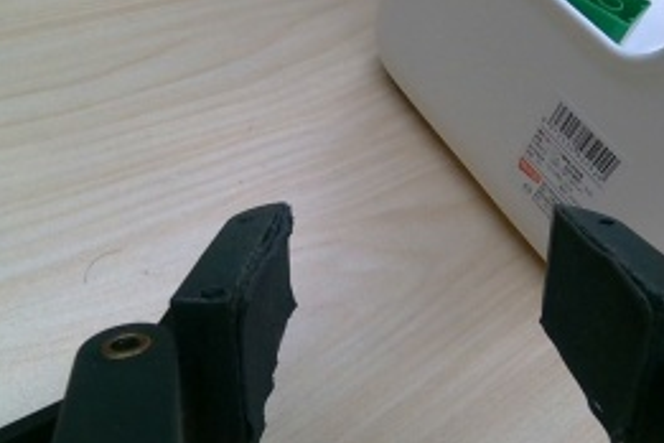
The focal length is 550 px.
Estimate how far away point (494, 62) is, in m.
0.17
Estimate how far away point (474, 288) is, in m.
0.19
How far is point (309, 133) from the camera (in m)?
0.22
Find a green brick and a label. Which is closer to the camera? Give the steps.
Green brick: pixel (611, 6), depth ≈ 26.5 cm
Label: pixel (566, 164), depth ≈ 16.1 cm
Depths: 16.1 < 26.5
Answer: label
